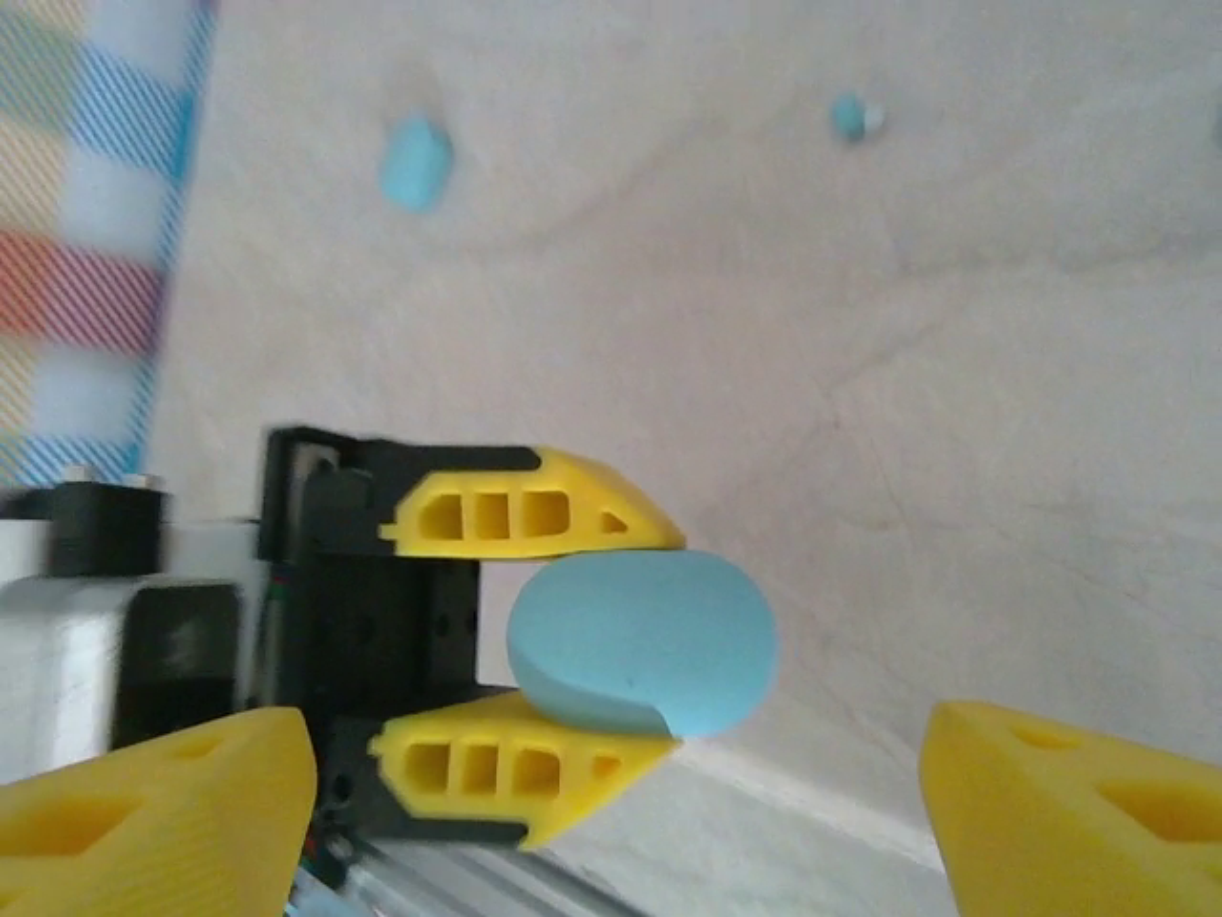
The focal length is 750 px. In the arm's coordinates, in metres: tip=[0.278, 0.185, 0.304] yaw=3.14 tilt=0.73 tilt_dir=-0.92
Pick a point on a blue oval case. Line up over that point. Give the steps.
Blue oval case: at (638, 644)
Going straight down, the gripper lands at: (779, 660)
Gap right in the picture ≈ -0.026 m
Gap up in the picture ≈ 0.003 m
Picture right, in the arm's axes = (cos(yaw), sin(yaw)) = (cos(3.14), sin(3.14)) = (-1.000, 0.002)
Picture up, in the arm's axes = (-sin(yaw), cos(yaw)) = (-0.002, -1.000)
Move = gap right * picture right + gap up * picture up = -0.026 * (-1.000, 0.002) + 0.003 * (-0.002, -1.000) = (0.026, -0.003) m
Goal = tip + move = (0.278, 0.185) + (0.026, -0.003) = (0.304, 0.182) m
Distance to move = sqrt(0.026^2 + (-0.003)^2) = 0.026 m
Already lined up (within 0.02 m)? 0.026 >= 0.02, so no
